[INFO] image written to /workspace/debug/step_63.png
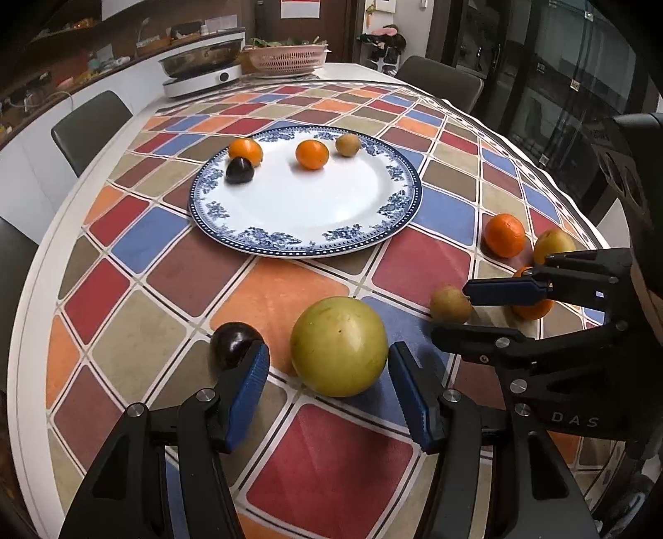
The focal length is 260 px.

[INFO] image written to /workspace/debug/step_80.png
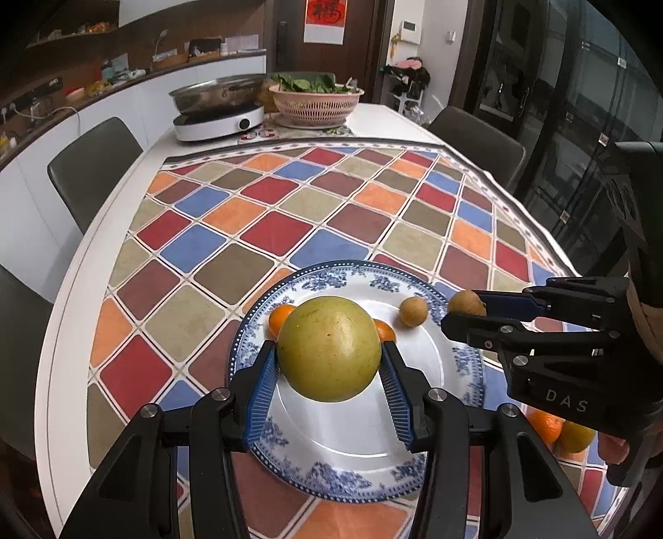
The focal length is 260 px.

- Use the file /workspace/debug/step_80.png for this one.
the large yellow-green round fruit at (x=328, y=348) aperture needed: 4.3cm
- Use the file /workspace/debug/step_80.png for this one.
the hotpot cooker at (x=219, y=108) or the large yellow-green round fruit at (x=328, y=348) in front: The large yellow-green round fruit
